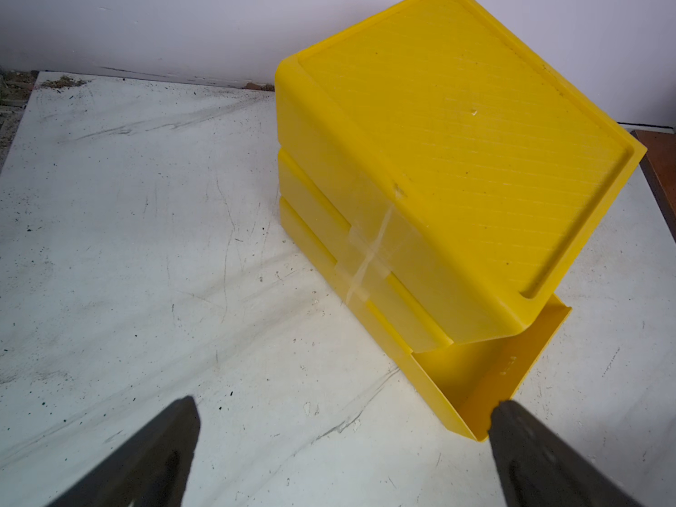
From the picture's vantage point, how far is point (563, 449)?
73 mm

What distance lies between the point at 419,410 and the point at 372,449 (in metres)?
0.06

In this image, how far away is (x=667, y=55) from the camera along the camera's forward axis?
1.452 feet

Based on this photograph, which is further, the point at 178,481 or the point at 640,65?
the point at 640,65

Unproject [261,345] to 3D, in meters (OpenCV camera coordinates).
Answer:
(-0.084, 0.095, 0.345)

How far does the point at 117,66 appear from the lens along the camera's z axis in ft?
1.44

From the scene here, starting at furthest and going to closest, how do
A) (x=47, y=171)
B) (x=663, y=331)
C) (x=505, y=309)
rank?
(x=663, y=331)
(x=47, y=171)
(x=505, y=309)

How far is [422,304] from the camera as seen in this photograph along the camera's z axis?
0.22m

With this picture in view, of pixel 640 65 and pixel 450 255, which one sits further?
pixel 640 65

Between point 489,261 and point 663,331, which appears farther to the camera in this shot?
point 663,331

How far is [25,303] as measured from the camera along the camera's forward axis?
12.87 inches

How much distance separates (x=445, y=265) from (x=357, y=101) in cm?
11.0

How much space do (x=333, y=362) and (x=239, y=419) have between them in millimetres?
108

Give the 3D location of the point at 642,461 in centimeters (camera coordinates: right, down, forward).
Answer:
(36.8, 23.4, 36.2)

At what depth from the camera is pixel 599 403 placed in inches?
14.91

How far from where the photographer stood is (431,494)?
32.0 cm

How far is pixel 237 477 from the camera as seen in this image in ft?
0.99

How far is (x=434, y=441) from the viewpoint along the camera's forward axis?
33.7 centimetres

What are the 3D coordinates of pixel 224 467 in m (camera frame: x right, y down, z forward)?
(-0.108, 0.192, 0.304)

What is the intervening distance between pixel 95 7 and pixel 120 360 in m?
0.39

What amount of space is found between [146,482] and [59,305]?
1.165 feet

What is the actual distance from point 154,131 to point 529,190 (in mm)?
449

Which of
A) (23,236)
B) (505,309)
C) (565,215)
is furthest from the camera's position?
(23,236)
